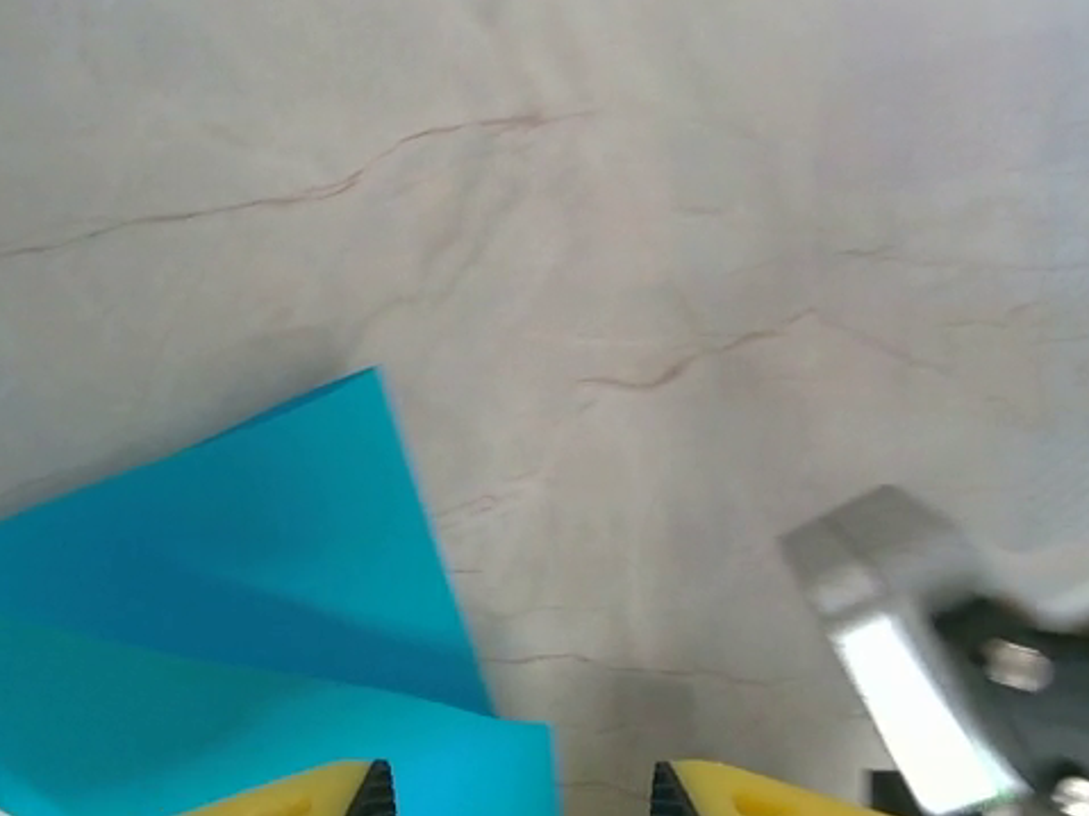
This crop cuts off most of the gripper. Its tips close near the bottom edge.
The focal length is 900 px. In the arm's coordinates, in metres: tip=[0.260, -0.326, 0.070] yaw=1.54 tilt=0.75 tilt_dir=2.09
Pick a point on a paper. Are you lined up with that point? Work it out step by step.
Paper: at (121, 733)
Where the gripper would land if lowered vertically: (308, 686)
Error right in the picture ≈ -0.027 m
Error up in the picture ≈ -0.001 m
Picture right, in the arm's axes = (cos(yaw), sin(yaw)) = (cos(1.54), sin(1.54)) = (0.031, 1.000)
Picture up, in the arm's axes = (-sin(yaw), cos(yaw)) = (-1.000, 0.031)
Move = error right × picture right + error up × picture up = -0.027 × (0.031, 1.000) + (-0.001) × (-1.000, 0.031) = (0.000, -0.027) m
New position = tip + move = (0.260, -0.326) + (0.000, -0.027) = (0.260, -0.353) m
Distance to move = √(0.000² + (-0.027)²) = 0.027 m
Lined up (within 0.02 m)? 0.027 ≥ 0.02, so no
